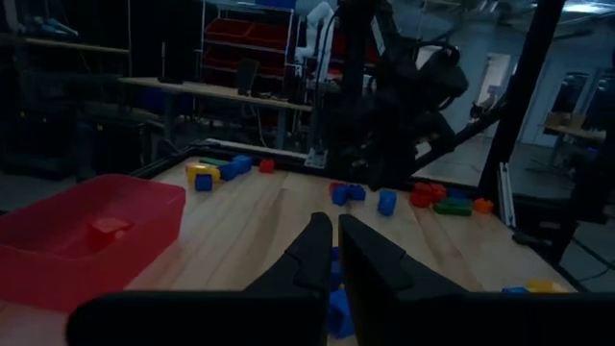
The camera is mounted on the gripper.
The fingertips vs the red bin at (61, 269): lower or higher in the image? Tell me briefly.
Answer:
The fingertips are higher in the image.
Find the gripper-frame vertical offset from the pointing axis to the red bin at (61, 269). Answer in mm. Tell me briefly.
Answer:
Move 110mm down.
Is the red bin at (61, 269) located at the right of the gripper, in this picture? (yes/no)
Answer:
no
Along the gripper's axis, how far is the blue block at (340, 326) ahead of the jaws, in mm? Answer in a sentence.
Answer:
The axial distance from the jaws to the blue block at (340, 326) is 140mm.
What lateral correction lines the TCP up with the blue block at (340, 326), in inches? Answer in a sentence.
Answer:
Measured left/right from the fingertips, the blue block at (340, 326) sits 0.8in right.
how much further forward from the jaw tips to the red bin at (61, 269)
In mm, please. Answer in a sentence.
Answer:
The axial distance from the jaws to the red bin at (61, 269) is 123mm.
